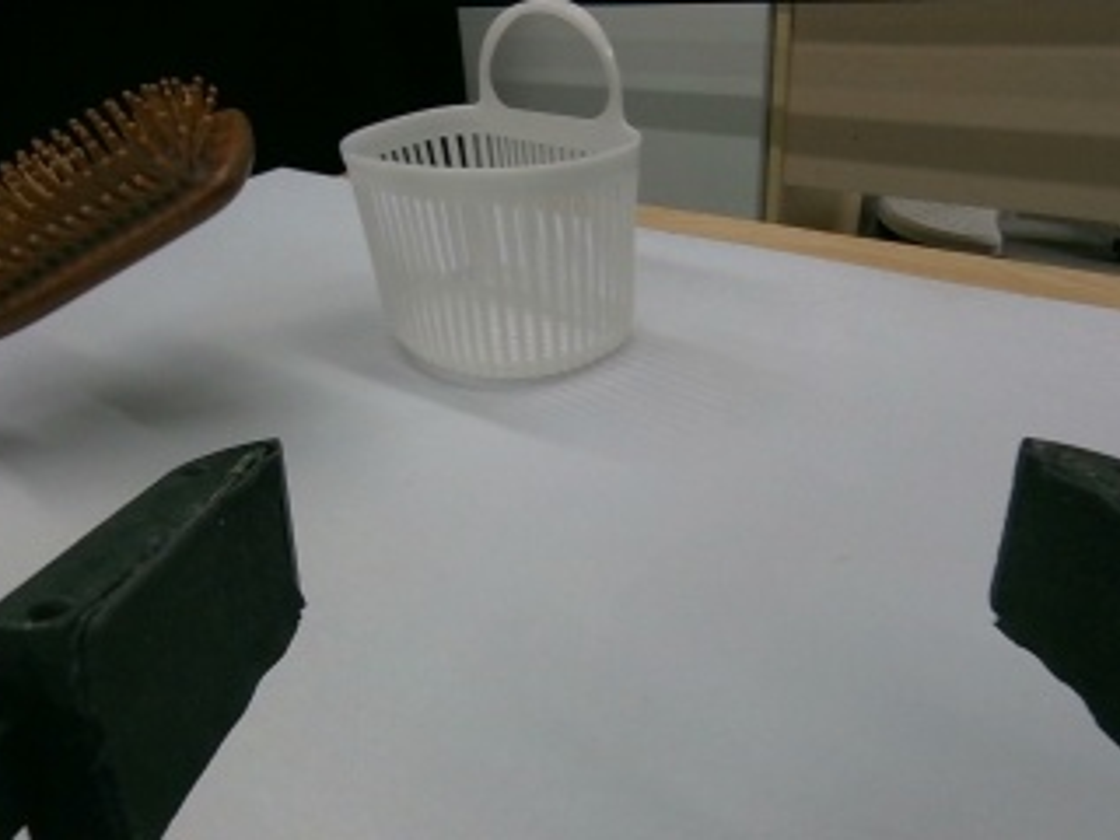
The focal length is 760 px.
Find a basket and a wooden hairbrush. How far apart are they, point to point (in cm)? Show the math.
Basket: at (491, 183), depth ≈ 27.8 cm
Wooden hairbrush: at (110, 183), depth ≈ 28.2 cm
Offset across the image ≈ 14.3 cm
Depth offset = 28.2 - 27.8 = 0.4 cm
Straight-line distance = √(offset across the image² + depth offset²) = √(14.3² + 0.4²) = 14.3 cm
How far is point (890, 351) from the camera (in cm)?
33.2
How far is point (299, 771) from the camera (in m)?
0.183
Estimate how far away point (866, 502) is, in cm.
25.0
